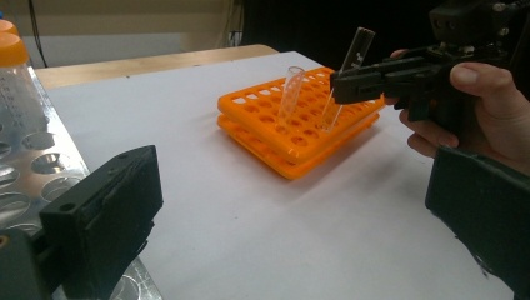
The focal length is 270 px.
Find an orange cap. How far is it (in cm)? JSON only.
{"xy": [14, 53], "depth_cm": 14.6}
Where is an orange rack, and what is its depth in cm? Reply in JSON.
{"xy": [293, 148], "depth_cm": 26.3}
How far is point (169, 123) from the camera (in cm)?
33.2
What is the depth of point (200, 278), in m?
0.196
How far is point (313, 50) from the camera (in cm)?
136.0
